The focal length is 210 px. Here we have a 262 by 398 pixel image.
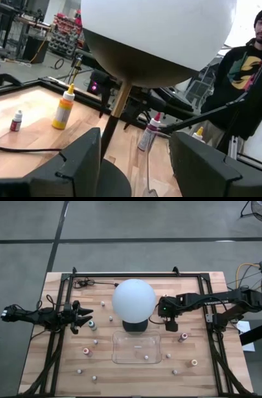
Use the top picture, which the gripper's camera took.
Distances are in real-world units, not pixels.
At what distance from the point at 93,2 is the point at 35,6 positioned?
16.457 ft

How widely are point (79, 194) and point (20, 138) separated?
45.9 cm

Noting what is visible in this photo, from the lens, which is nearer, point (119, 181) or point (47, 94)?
point (119, 181)

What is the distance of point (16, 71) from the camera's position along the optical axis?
10.099 ft

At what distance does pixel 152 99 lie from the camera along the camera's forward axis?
1.627ft

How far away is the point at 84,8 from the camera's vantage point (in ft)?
0.927

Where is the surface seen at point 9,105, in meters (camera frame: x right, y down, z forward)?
(-0.345, 0.022, 0.564)

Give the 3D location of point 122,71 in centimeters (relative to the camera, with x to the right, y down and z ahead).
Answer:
(-1.3, -3.8, 28.4)

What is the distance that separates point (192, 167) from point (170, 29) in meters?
0.199

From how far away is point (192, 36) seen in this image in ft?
0.838

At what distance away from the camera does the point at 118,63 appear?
10.98 inches

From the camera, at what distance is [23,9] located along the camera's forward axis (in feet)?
11.723

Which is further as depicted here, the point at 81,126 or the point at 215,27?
the point at 81,126

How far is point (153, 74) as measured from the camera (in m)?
0.272

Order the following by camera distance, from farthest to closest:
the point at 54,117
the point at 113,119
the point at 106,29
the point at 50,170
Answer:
the point at 54,117 → the point at 113,119 → the point at 106,29 → the point at 50,170

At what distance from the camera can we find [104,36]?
0.865 feet

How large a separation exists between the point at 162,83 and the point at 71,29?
15.239 ft

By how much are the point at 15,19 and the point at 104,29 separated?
4.054 metres

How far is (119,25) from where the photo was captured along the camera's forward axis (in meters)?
0.252

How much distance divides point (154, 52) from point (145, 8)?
53 millimetres

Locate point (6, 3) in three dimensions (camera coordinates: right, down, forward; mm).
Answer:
(-2137, -1622, 3407)

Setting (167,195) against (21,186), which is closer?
(21,186)

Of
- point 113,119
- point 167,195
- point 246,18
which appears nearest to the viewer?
point 113,119
